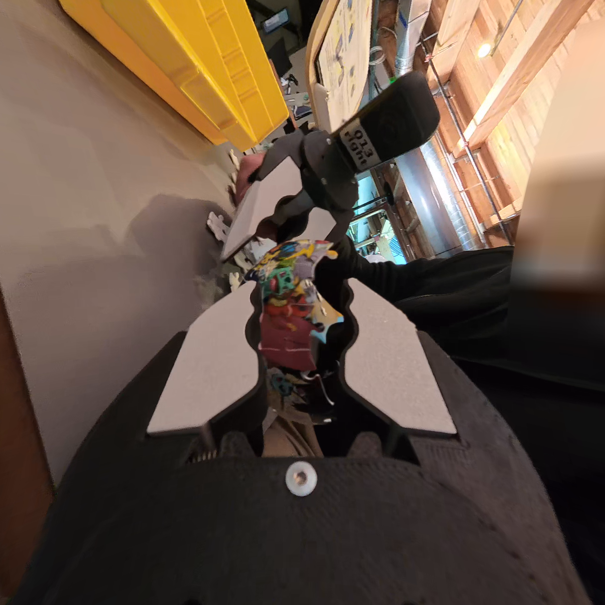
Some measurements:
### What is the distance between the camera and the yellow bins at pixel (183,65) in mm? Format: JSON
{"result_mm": 187}

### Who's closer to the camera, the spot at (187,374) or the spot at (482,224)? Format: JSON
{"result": "spot at (187,374)"}

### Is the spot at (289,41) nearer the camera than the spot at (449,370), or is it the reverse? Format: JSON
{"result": "spot at (449,370)"}

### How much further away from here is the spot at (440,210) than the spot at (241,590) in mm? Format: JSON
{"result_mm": 4150}

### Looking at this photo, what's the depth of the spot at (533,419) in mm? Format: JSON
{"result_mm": 226}

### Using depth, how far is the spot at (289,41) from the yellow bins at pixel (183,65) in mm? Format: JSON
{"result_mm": 5568}

